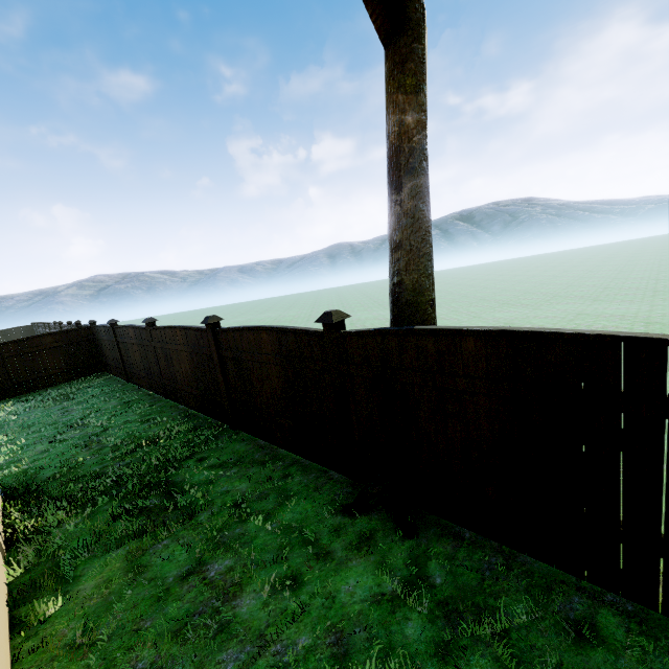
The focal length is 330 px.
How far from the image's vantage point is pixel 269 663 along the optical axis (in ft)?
8.08

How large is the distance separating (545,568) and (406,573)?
3.83 feet

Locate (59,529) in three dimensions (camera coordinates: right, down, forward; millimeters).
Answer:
(-3603, 2550, 4375)

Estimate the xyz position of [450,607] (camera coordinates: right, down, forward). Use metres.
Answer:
(0.91, 2.16, 2.64)

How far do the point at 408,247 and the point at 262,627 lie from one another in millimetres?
3681

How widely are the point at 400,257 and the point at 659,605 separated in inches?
134

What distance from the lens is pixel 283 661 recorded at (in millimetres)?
2461

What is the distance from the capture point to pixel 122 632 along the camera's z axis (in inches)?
113

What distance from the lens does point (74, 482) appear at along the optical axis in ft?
18.0

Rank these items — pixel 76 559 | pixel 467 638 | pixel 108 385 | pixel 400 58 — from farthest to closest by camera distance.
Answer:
1. pixel 108 385
2. pixel 76 559
3. pixel 400 58
4. pixel 467 638

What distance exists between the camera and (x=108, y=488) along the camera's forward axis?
5020 mm

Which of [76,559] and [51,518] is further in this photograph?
[51,518]

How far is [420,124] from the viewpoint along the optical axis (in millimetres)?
3438

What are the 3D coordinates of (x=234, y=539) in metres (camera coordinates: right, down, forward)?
(-1.11, 2.28, 3.71)

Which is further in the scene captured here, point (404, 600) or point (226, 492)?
point (226, 492)

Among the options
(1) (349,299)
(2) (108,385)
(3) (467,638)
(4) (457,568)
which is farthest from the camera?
(1) (349,299)

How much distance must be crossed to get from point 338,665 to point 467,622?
3.30 ft

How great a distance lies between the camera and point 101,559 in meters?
3.73

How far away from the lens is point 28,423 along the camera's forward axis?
29.3 feet

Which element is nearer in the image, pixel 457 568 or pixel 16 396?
pixel 457 568

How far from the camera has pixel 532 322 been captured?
1124cm

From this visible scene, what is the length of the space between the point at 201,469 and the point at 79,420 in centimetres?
547

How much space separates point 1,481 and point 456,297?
21520 mm
